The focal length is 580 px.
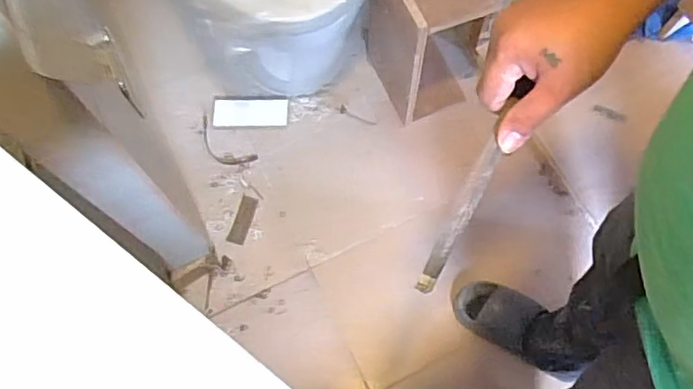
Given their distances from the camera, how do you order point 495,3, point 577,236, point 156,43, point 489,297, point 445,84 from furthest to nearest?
point 156,43
point 445,84
point 577,236
point 489,297
point 495,3

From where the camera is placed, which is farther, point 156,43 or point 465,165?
point 156,43

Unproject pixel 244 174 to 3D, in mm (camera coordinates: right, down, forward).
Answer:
(-246, -48, 1387)

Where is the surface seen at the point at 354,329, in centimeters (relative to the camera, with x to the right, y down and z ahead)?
(1.7, 29.7, 126.9)

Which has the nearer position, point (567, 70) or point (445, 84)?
point (567, 70)

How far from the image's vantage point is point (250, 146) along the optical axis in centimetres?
141.6

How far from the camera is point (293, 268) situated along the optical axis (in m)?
1.302

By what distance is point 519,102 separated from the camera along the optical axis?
16.49 inches

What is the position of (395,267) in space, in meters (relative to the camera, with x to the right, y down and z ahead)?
(0.112, 0.166, 1.313)

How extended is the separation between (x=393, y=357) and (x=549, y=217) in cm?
48.4

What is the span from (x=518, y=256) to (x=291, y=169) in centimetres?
57.2

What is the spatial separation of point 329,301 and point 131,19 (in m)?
0.942

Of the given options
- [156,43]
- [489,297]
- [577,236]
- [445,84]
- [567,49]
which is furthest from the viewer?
[156,43]

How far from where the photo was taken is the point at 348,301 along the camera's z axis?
4.225 ft

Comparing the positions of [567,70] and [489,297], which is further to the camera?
[489,297]

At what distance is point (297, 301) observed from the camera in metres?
1.274

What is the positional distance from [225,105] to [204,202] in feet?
0.845

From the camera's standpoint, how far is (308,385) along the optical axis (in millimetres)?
1213

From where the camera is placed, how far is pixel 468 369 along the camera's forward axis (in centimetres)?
125.3

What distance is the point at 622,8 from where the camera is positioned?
0.370 metres

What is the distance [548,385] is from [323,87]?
0.867m

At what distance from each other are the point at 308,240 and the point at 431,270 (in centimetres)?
92.3

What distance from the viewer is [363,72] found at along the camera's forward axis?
146.9 cm
